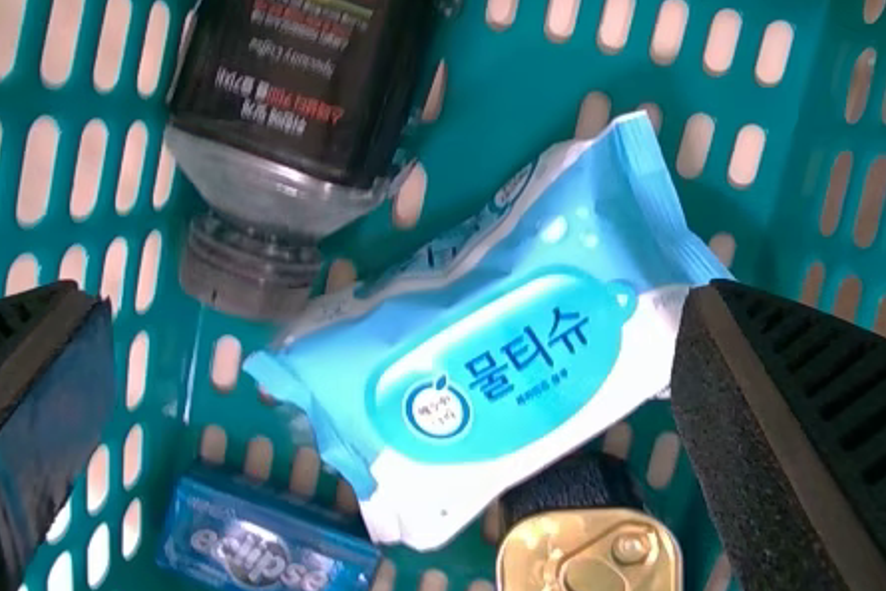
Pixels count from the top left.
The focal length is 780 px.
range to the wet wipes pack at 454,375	0.22 m
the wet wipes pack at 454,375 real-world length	0.14 m
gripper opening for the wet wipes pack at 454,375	0.08 m
